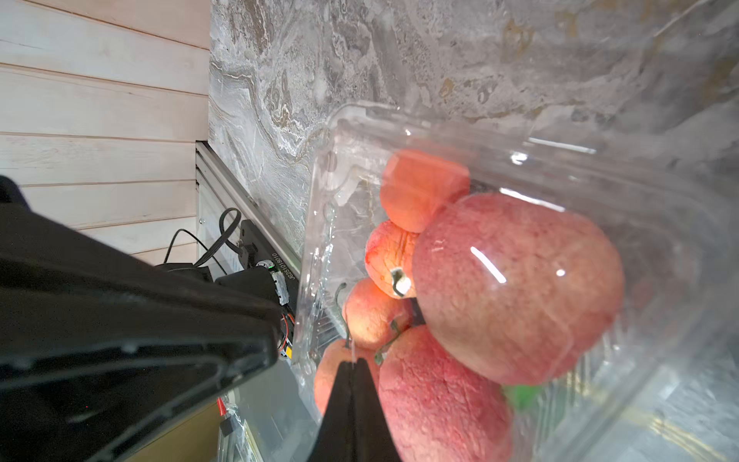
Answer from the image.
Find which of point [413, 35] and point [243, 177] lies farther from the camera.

point [243, 177]

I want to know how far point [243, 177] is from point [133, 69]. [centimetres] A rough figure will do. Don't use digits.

twenty-two centimetres

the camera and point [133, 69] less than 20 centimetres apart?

nope

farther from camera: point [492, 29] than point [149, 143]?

nope

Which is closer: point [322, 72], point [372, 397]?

point [372, 397]

